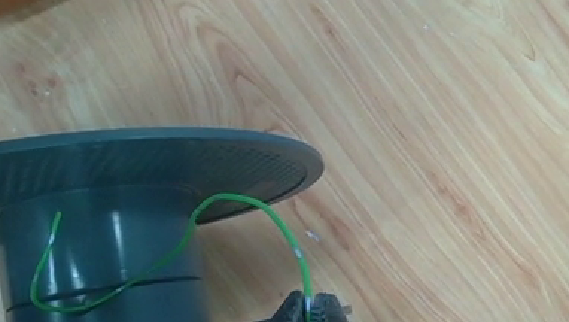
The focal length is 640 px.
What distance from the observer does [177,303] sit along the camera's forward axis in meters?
0.250

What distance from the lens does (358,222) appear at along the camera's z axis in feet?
1.308

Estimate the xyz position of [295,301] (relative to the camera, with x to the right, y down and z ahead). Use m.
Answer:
(0.003, 0.031, 0.137)

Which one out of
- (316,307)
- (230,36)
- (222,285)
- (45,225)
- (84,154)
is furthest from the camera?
(230,36)

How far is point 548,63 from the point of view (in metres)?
0.444

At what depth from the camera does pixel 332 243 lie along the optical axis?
0.394 m

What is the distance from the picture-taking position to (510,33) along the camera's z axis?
446 millimetres

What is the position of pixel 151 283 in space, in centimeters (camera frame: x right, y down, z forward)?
(-5.0, 4.7, 24.4)

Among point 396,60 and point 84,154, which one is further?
point 396,60

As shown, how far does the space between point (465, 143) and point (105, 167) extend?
0.889 ft

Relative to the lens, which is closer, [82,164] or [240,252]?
[82,164]

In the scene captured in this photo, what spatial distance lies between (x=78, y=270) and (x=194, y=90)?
0.190 metres

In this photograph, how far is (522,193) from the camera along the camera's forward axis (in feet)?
1.371

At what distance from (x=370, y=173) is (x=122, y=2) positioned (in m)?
0.186

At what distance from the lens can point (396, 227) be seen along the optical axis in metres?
0.401

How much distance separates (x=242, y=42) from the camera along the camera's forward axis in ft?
1.376

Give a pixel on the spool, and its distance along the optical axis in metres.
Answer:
(105, 252), 0.240 metres

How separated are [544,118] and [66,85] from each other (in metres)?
0.311

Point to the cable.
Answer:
[233, 197]
